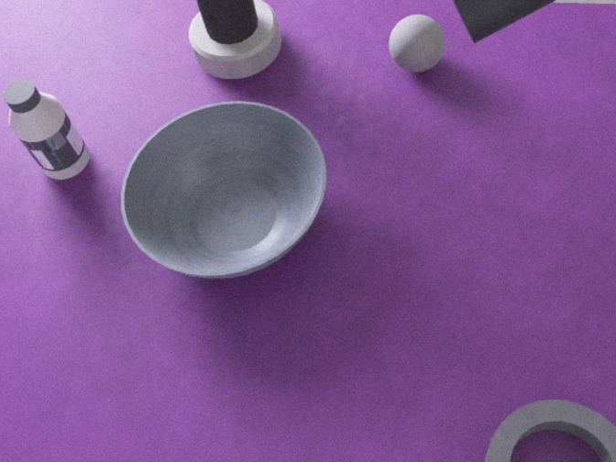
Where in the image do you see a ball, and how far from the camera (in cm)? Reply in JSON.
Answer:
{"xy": [417, 43], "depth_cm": 72.2}

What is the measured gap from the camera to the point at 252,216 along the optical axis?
0.698 meters

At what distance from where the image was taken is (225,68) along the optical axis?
776 millimetres

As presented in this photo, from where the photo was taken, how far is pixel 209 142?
71.5 centimetres

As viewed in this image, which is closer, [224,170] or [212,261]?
[212,261]

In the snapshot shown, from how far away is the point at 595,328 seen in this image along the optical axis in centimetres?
60.5

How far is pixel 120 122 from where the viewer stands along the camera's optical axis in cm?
78.3

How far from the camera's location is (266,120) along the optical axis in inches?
27.43

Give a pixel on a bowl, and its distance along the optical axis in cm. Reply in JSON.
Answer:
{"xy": [224, 189], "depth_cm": 71.8}

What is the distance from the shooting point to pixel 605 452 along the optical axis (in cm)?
53.9

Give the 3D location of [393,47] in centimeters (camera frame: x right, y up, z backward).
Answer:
(8.7, 18.7, -73.8)

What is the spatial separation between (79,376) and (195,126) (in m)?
0.254

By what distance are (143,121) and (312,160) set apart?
0.710ft

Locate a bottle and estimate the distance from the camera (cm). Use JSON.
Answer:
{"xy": [45, 130], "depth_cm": 69.1}

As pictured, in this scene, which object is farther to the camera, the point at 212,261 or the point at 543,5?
the point at 212,261

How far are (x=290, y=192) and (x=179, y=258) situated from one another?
123 mm

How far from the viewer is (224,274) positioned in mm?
602

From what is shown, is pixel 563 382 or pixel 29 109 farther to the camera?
pixel 29 109

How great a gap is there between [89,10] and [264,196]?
0.362 meters

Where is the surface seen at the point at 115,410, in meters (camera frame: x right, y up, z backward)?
(-0.164, -0.152, -0.622)
